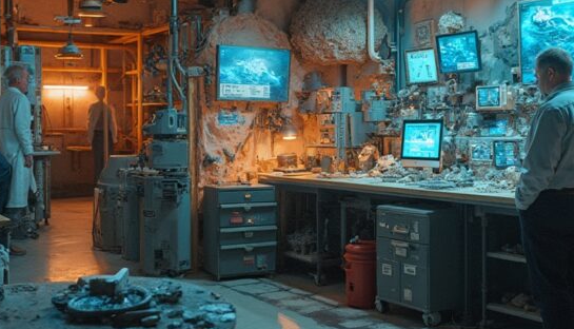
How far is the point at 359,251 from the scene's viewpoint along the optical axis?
5932 millimetres

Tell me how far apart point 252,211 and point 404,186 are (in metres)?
1.83

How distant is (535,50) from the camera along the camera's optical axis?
5.64 meters

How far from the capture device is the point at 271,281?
694 centimetres

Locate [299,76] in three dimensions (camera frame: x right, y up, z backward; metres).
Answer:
(0.14, 0.95, -7.90)

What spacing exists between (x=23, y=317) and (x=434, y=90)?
5.19m

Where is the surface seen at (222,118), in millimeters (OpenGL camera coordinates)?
(-654, 468, -7505)

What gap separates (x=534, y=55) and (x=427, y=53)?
3.75ft

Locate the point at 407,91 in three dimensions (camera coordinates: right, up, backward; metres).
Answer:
(1.13, 0.69, -6.92)

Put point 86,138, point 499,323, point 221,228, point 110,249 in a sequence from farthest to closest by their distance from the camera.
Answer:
point 86,138 → point 110,249 → point 221,228 → point 499,323

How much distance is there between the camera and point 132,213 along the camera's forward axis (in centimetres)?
769

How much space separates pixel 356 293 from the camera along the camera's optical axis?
593 cm

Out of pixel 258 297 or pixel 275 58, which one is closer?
pixel 258 297

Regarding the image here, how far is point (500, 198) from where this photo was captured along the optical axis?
487 centimetres

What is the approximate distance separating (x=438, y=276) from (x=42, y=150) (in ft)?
19.5

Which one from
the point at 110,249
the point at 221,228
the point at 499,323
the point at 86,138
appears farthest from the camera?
the point at 86,138

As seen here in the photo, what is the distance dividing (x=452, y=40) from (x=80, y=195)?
8794 millimetres

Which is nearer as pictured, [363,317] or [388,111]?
[363,317]

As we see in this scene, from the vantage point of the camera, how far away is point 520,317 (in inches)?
209

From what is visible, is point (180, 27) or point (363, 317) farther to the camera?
point (180, 27)

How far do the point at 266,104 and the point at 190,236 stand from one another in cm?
164

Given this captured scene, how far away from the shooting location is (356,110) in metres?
7.28

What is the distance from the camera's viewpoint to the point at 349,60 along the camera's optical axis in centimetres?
753
